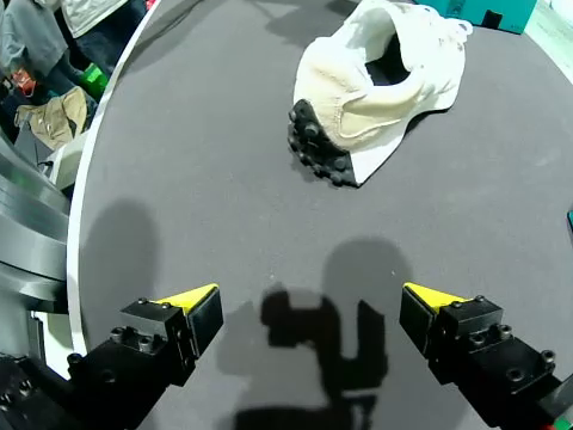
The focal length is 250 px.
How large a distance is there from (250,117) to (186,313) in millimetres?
230

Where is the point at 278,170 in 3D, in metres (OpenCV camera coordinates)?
(-0.008, -0.042, 0.236)

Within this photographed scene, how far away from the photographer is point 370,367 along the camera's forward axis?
0.550 ft

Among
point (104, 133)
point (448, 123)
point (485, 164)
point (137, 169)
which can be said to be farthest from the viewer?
point (104, 133)

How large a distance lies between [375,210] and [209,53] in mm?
340

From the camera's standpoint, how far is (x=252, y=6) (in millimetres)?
370

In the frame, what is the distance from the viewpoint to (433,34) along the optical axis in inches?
6.86

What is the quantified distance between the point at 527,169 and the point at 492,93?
122 millimetres

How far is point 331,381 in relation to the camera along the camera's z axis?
16.9 centimetres

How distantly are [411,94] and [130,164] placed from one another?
31.7 centimetres

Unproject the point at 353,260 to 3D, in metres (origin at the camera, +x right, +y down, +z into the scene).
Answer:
(0.054, 0.038, 0.198)

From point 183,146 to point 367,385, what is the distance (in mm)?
298

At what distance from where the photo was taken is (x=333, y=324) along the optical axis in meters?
0.185

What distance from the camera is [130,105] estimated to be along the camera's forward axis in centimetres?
31.7

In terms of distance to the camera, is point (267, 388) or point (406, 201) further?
point (406, 201)

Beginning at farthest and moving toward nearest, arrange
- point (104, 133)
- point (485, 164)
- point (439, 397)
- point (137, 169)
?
point (104, 133) → point (137, 169) → point (485, 164) → point (439, 397)

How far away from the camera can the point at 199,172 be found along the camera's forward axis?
24.9 cm

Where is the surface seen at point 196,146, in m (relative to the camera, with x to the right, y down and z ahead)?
(-0.101, -0.074, 0.261)

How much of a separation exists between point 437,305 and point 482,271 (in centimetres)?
16.0

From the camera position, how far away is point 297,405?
165 mm

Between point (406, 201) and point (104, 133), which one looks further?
point (104, 133)

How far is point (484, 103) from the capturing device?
9.02 inches

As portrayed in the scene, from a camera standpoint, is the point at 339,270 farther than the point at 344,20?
No
